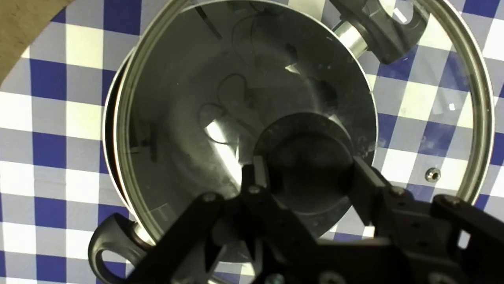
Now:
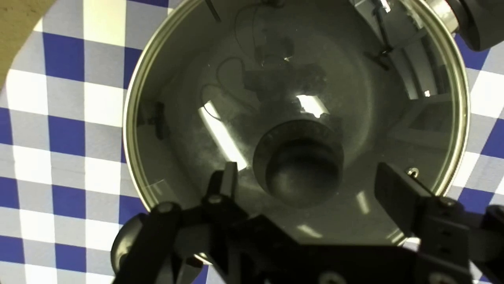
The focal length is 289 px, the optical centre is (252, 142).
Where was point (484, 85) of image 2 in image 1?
[410, 92]
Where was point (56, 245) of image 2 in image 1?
[38, 256]
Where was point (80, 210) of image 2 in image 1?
[61, 221]
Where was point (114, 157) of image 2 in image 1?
[94, 169]
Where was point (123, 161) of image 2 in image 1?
[103, 172]
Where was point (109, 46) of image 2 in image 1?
[88, 69]
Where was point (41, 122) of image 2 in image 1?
[26, 138]
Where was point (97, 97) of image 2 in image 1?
[77, 114]
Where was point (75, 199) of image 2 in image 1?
[56, 210]
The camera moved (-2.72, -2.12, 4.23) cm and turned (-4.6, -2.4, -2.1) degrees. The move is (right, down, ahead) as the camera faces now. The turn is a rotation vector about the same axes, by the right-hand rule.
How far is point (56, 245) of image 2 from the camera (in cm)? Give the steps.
In image 1: (38, 256)
Lens distortion: small
Without the rotation = (38, 256) rotated by (4.6, 2.4, 2.1) degrees = (58, 220)
Shift in y = 220 − 245 = -25 px
Pixels from centre = 220 − 142 = 78 px
Depth = (focal length × move down − pixels from centre × move ahead) / shift = (289 × (-2.12) − 78 × 4.23) / (-25) = (-612.68 − 329.94) / (-25) = -942.62 / (-25) = 37.7 cm
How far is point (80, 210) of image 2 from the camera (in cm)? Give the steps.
In image 1: (61, 221)
Lens distortion: small
Without the rotation = (61, 221) rotated by (4.6, 2.4, 2.1) degrees = (79, 188)
Shift in y = 188 − 210 = -22 px
Pixels from centre = 188 − 142 = 46 px
Depth = (focal length × move down − pixels from centre × move ahead) / shift = (289 × (-2.12) − 46 × 4.23) / (-22) = (-612.68 − 194.58) / (-22) = -807.26 / (-22) = 36.7 cm
